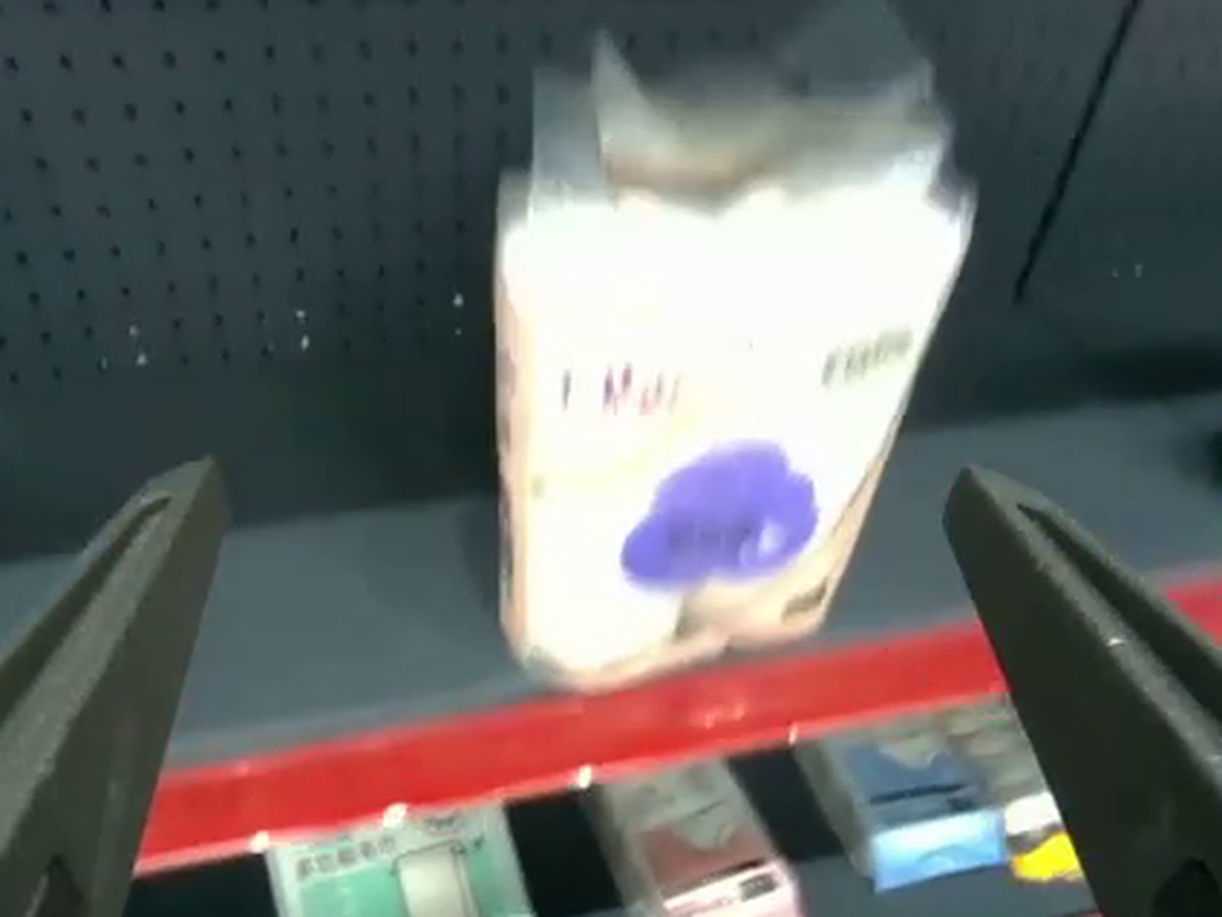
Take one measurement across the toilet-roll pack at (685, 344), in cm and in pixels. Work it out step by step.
Real span: about 14.9 cm
Endpoints: (497, 349), (929, 339)
Span in pixels = sqrt((929 - 497)^2 + (349 - 339)^2) = 432 px
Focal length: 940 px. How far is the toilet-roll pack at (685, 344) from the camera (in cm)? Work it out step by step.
Distance = focal length * real span / span in pixels = 940 * 14.9 / 432 = 32.4 cm
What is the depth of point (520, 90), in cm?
53.6
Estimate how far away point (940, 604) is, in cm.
42.7
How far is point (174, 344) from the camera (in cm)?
56.5
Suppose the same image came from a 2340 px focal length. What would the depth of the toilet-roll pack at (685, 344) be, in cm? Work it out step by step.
Distance = focal length * real span / span in pixels = 2340 * 14.9 / 432 = 80.7 cm
